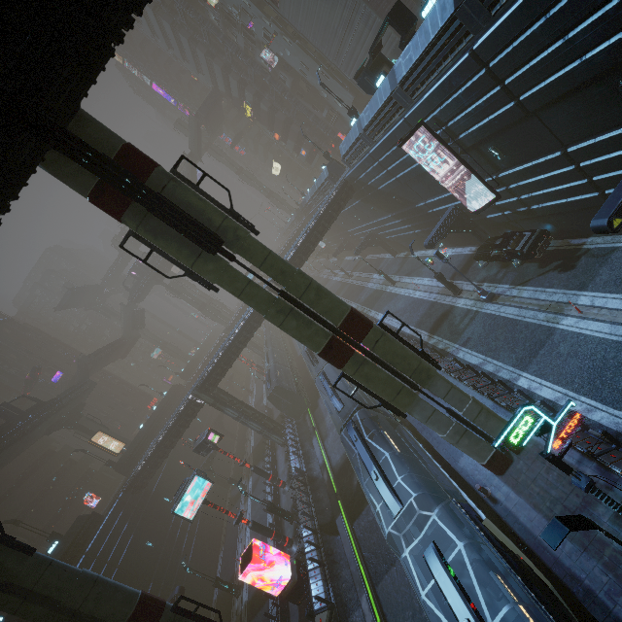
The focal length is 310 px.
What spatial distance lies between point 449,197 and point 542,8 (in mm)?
12932

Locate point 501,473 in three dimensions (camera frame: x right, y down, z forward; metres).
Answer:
(8.33, 7.14, 13.64)

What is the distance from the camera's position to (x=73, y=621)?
11.5m

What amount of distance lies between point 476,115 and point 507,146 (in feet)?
7.74

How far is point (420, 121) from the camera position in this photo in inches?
669

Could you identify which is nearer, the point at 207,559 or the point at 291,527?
the point at 291,527

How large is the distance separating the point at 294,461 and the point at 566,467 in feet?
83.0

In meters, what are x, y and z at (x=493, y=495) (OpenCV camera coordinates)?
(7.97, 8.06, 13.61)

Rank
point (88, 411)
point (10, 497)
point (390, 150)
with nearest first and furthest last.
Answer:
point (390, 150) < point (10, 497) < point (88, 411)

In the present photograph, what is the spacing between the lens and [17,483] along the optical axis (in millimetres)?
38344

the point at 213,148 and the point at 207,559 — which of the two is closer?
the point at 207,559

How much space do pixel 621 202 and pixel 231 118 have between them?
80.8m

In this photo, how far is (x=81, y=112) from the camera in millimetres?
9273

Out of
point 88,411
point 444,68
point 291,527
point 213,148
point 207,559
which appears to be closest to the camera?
point 444,68

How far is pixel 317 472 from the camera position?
27.8m

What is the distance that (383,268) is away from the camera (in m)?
42.6

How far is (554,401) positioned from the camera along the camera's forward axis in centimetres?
1377

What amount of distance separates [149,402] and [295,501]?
53.8 meters

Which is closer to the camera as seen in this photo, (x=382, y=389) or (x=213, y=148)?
(x=382, y=389)

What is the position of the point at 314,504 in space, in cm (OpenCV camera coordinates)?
(26, 1506, 2416)

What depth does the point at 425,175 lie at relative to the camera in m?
22.3

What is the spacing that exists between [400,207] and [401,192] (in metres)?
2.72

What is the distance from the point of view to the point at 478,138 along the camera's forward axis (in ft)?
52.7
